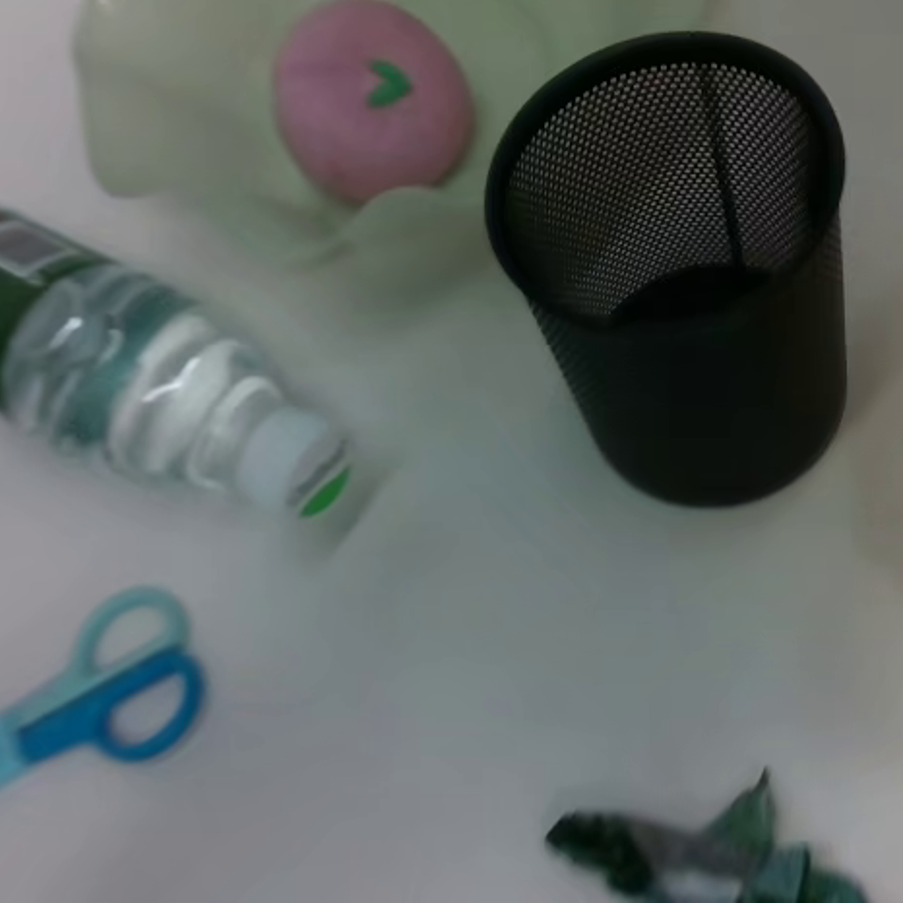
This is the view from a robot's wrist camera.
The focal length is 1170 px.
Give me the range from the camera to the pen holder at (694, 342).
260 mm
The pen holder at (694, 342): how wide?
79 mm
